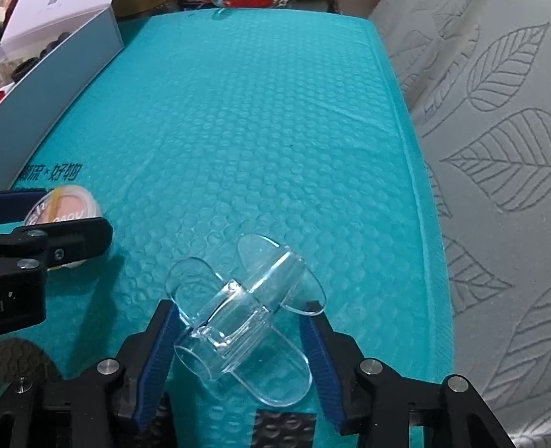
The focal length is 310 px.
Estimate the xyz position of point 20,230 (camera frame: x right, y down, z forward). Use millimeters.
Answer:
(-92, 2, 83)

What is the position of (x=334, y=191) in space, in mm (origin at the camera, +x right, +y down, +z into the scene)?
(32, -17, 161)

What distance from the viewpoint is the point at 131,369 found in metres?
0.069

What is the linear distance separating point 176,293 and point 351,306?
7.9cm

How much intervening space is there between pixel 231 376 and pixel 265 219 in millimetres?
77

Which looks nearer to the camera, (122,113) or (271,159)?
(271,159)

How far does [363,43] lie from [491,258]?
0.219 m

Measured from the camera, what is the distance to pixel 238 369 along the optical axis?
0.115 m

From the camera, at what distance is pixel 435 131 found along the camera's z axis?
29.9cm

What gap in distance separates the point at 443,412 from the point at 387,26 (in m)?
0.728

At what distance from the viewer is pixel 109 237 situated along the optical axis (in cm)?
13.0

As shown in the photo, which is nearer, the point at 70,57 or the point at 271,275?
the point at 271,275

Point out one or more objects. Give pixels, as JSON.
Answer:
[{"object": "clear plastic hair clip", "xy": [244, 315]}]

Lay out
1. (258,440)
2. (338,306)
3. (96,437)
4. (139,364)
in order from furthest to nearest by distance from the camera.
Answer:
(338,306), (258,440), (139,364), (96,437)

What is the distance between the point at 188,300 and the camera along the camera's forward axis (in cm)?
13.1

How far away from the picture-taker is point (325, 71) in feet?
0.722

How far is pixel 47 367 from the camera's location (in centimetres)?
10.7

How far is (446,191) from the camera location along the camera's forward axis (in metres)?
0.271
